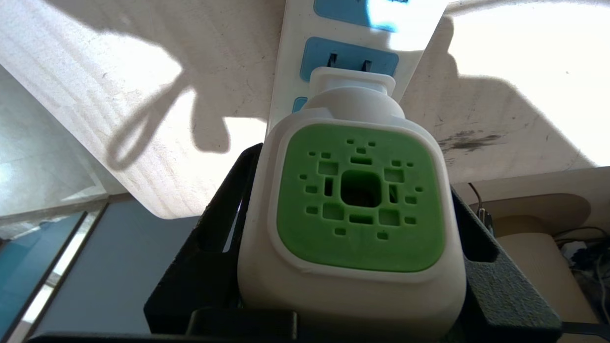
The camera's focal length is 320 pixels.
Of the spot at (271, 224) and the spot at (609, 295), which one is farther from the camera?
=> the spot at (609, 295)
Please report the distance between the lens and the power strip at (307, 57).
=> 147 millimetres
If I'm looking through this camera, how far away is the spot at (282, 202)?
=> 79 millimetres
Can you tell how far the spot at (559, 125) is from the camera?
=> 188 millimetres
